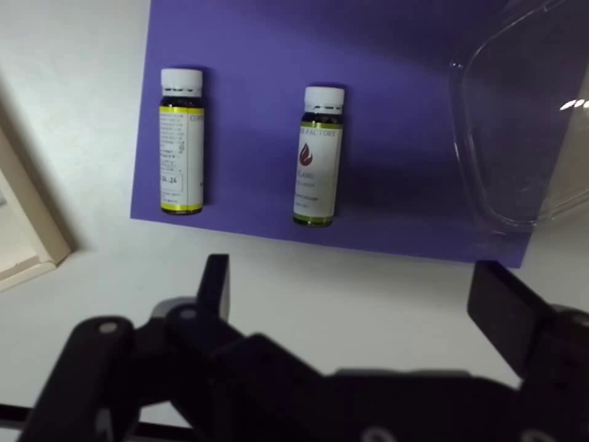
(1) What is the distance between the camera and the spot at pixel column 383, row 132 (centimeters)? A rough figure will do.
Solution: 28 centimeters
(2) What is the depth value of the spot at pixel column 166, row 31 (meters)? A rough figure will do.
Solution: 0.24 meters
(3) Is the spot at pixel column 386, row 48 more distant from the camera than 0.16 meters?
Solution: Yes
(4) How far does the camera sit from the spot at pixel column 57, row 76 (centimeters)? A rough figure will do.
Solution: 24 centimeters
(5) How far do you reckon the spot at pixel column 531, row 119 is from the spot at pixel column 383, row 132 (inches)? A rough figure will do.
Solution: 4 inches
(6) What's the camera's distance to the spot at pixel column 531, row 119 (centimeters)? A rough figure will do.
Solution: 29 centimeters
